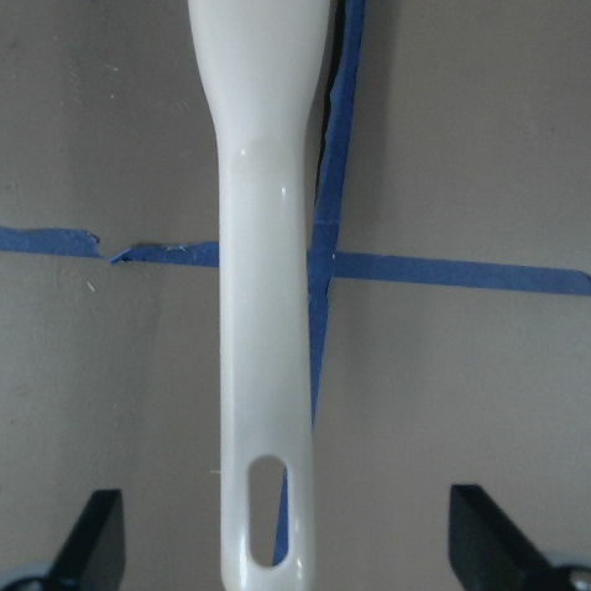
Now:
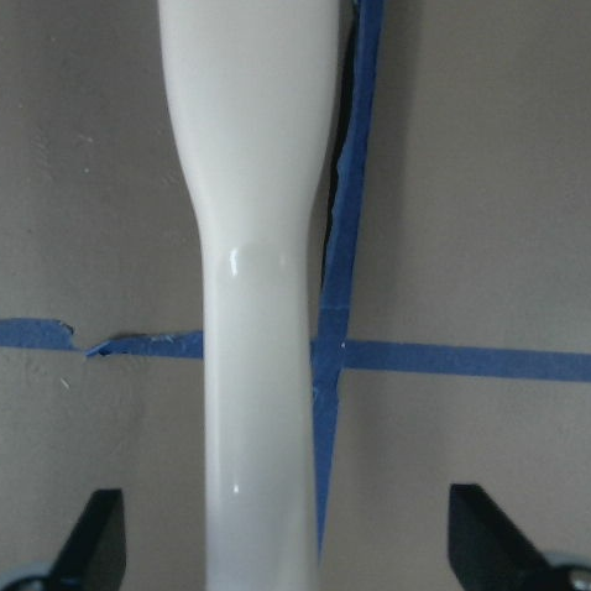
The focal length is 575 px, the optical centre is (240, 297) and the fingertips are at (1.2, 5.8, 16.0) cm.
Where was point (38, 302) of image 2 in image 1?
[69, 214]
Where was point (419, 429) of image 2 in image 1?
[399, 334]
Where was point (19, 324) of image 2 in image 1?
[51, 234]
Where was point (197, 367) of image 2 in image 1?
[206, 274]
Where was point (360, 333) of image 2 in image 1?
[348, 246]
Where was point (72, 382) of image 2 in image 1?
[97, 286]
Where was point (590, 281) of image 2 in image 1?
[546, 201]
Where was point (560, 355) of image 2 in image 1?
[521, 268]
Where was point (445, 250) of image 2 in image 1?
[423, 172]
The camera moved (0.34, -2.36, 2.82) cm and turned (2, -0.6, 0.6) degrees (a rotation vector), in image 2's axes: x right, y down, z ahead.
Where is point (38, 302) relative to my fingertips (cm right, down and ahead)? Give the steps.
Same point in image 1: (69, 214)
Lens distortion: small
With the camera's turn undone = (69, 214) rotated by (-2, 0.6, -0.6) degrees = (76, 236)
Disparity in y = 236 − 302 = -66 px
Pixels from centre = 236 − 297 = -61 px
Depth = (focal length × move down − pixels from centre × move ahead) / disparity = (575 × (-2.36) − (-61) × 2.82) / (-66) = (-1357 − (-172.02)) / (-66) = -1184.98 / (-66) = 18.0 cm
Right of the camera = (x − centre x) × depth / focal length = (38 − 240) × 18.0 / 575 = -6.3 cm
Down from the camera = (y − centre y) × depth / focal length = (302 − 297) × 18.0 / 575 = 0.2 cm
From the fingertips = (right, down, depth) − fingertips = (-6.3, 0.2, 18.0) − (1.2, 5.8, 16.0) = (-7.5, -5.6, 2.0) cm
Would the fingertips close on that exact spot? no
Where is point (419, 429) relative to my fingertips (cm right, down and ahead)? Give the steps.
Same point in image 1: (399, 334)
Lens distortion: small
With the camera's turn undone = (399, 334) rotated by (-2, 0.6, -0.6) degrees = (406, 353)
Disparity in y = 353 − 429 = -76 px
Pixels from centre = 353 − 297 = 56 px
Depth = (focal length × move down − pixels from centre × move ahead) / disparity = (575 × (-2.36) − 56 × 2.82) / (-76) = (-1357 − 157.92) / (-76) = -1514.92 / (-76) = 19.9 cm
Right of the camera = (x − centre x) × depth / focal length = (419 − 240) × 19.9 / 575 = 6.2 cm
Down from the camera = (y − centre y) × depth / focal length = (429 − 297) × 19.9 / 575 = 4.6 cm
From the fingertips = (right, down, depth) − fingertips = (6.2, 4.6, 19.9) − (1.2, 5.8, 16.0) = (5.0, -1.2, 3.9) cm
Would the fingertips close on that exact spot? no
